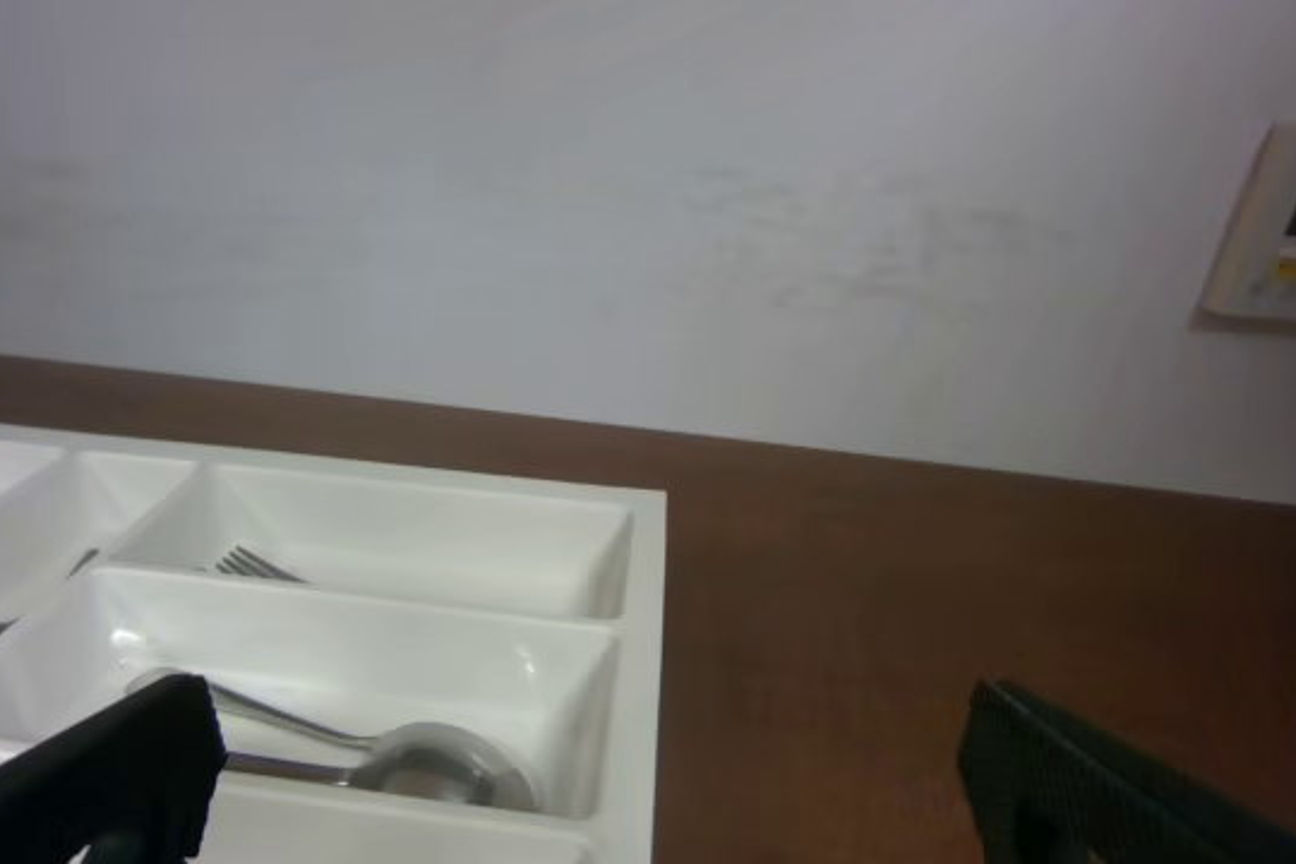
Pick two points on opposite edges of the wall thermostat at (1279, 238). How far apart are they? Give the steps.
Physical size ≈ 12.7 cm
Opposite edges: (1279, 125), (1279, 317)
Apparent size = 317 - 125 = 192 px
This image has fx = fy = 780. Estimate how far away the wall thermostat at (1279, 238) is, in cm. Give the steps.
Depth = focal length · physical size / apparent size = 780 · 12.7 / 192 = 51.6 cm
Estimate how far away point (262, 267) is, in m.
0.639
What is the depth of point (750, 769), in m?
0.330
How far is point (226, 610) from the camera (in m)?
0.346
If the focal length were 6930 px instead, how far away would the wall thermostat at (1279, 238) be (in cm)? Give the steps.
Depth = focal length · physical size / apparent size = 6930 · 12.7 / 192 = 458.4 cm
